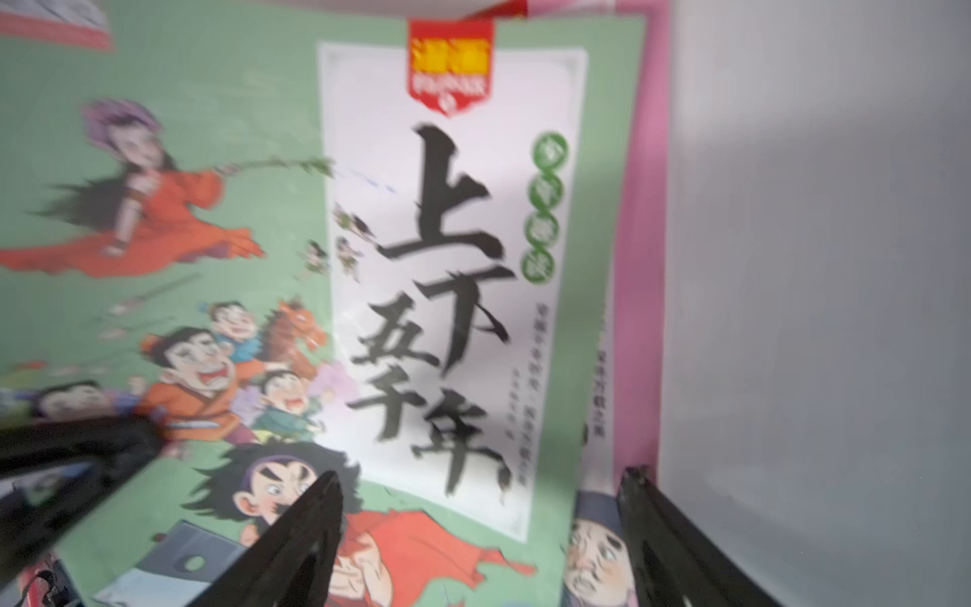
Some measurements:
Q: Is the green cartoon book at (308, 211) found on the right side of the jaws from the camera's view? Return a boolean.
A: false
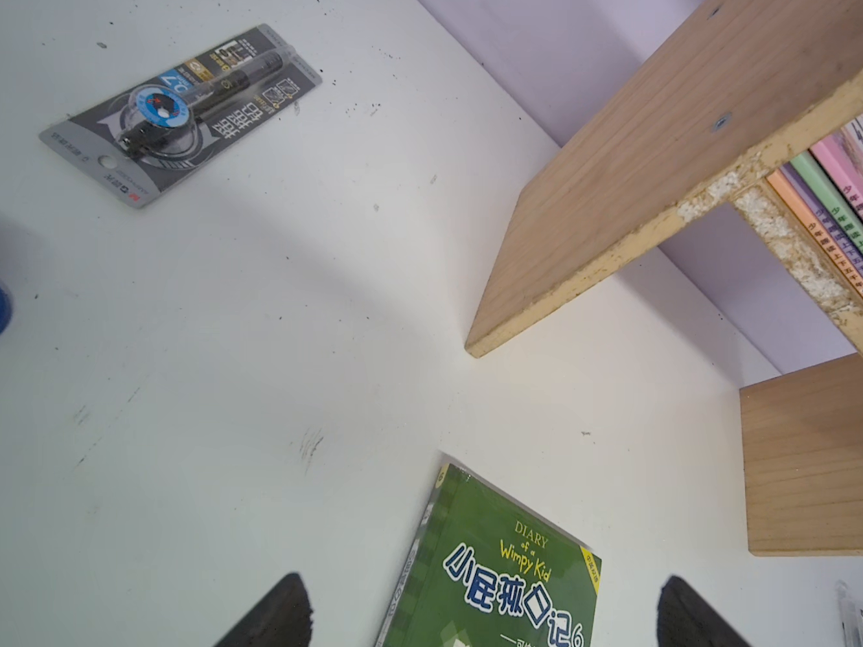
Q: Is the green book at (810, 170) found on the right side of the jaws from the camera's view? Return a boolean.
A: true
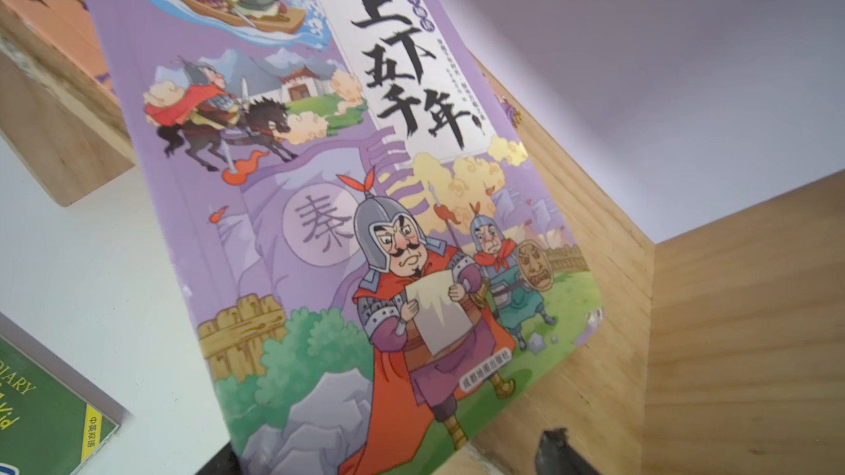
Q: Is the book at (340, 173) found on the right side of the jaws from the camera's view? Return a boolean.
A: false
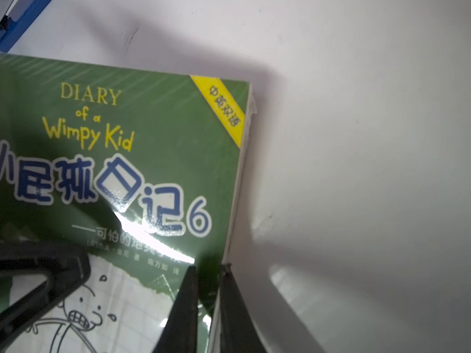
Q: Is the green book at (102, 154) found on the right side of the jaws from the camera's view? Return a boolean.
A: false
